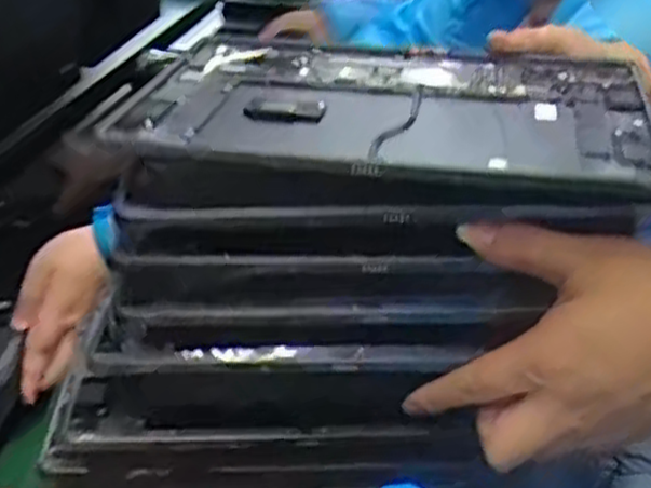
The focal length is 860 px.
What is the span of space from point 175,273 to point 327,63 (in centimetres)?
15.4

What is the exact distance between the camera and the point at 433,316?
0.411 m

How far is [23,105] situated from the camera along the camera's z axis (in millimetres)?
1083

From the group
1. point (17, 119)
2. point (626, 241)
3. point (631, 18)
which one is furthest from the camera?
point (17, 119)

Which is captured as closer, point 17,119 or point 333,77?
point 333,77

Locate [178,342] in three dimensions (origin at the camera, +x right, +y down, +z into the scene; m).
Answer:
(-0.073, 0.049, 0.432)

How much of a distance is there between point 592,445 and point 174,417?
215 millimetres

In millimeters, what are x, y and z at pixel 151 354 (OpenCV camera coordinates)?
(-85, 54, 425)

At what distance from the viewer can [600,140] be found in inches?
15.76

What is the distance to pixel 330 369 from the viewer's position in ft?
1.401

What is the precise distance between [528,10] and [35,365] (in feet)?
1.680

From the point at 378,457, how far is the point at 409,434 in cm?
2.8

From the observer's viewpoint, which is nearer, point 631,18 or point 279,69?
point 279,69

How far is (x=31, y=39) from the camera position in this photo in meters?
1.088

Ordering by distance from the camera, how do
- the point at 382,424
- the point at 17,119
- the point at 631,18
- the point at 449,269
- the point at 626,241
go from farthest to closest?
the point at 17,119
the point at 631,18
the point at 382,424
the point at 449,269
the point at 626,241

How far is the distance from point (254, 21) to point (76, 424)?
1.492 metres

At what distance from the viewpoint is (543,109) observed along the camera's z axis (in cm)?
43.2

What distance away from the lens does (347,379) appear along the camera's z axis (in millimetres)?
433

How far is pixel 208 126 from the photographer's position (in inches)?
16.53

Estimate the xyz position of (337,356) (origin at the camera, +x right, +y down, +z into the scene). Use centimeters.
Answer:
(0.6, 5.6, 42.6)

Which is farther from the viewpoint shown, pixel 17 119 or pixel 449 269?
pixel 17 119

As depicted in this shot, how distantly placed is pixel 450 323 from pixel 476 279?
26 millimetres

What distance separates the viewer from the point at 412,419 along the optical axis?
17.68 inches
